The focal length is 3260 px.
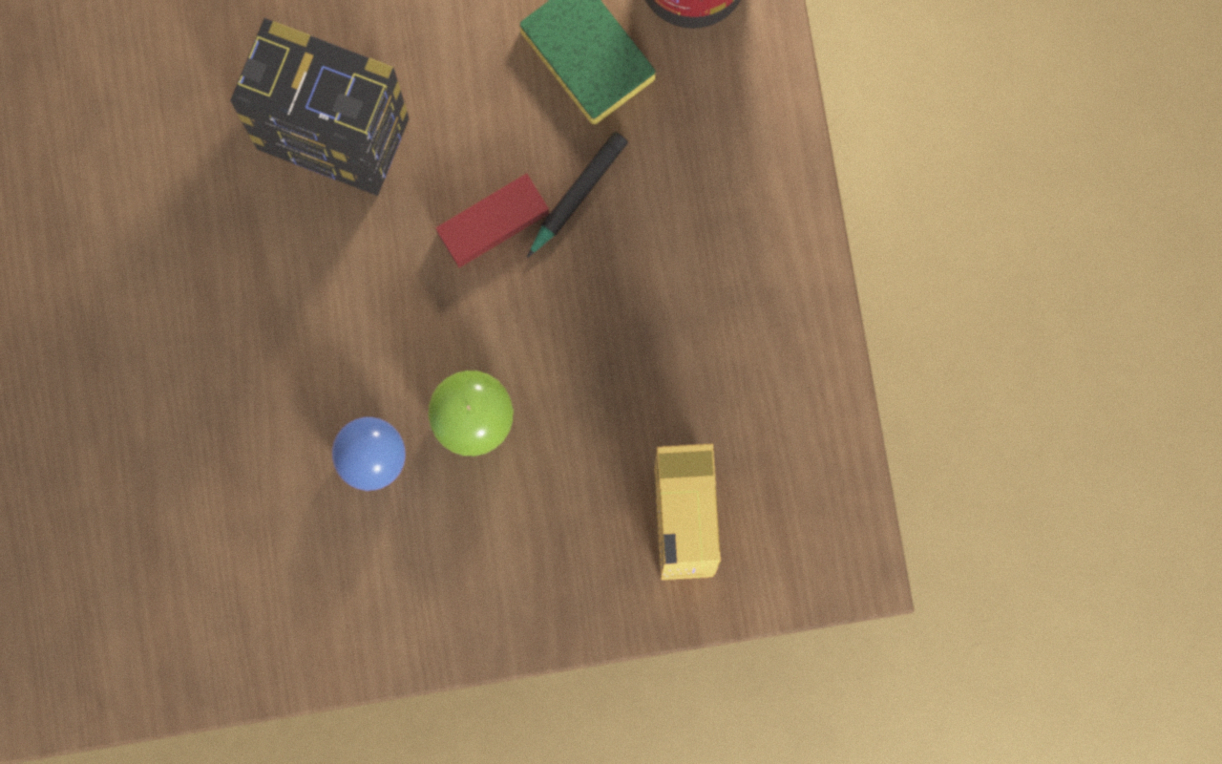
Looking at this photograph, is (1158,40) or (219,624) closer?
(219,624)

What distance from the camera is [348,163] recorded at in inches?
98.18

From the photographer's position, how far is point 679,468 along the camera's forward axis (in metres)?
2.401

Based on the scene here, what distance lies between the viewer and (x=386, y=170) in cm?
258.6

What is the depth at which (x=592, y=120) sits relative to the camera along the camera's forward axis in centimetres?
259.0

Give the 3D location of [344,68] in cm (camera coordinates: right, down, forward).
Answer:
(-19.8, -23.3, 242.1)

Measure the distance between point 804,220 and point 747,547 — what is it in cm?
26.5

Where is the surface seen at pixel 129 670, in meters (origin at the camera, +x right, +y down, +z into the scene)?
(-0.376, 0.226, 2.550)

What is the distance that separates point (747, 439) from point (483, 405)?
215 millimetres

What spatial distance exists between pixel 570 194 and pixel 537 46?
0.394 feet

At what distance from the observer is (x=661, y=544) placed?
247.7 centimetres

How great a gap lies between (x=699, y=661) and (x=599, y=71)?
0.897m

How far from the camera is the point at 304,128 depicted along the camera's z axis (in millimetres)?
2416

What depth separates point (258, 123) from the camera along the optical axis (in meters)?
2.473

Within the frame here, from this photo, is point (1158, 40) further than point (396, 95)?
Yes

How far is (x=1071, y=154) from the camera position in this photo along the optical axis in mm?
3367

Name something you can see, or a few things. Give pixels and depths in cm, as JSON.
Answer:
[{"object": "marker", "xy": [579, 190], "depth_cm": 258.3}, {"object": "ball", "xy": [368, 454], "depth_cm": 251.4}]

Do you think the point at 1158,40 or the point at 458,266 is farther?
the point at 1158,40
